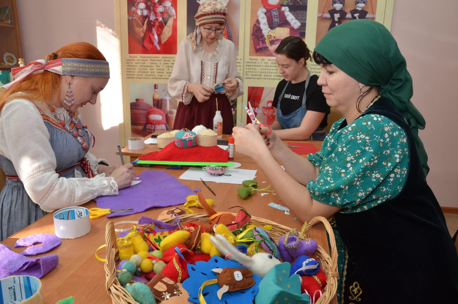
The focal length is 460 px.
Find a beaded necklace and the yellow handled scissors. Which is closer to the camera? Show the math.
Beaded necklace: at (67, 128), depth ≈ 151.1 cm
Yellow handled scissors: at (104, 212), depth ≈ 128.6 cm
Compare the depths: 128.6 < 151.1
Closer to the camera: yellow handled scissors
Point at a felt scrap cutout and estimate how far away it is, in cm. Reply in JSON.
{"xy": [147, 194], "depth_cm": 143.2}
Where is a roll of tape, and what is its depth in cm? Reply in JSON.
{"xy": [71, 222], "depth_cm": 116.2}
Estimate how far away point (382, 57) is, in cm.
119.2
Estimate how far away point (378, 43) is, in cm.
119.0
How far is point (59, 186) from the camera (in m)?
1.307
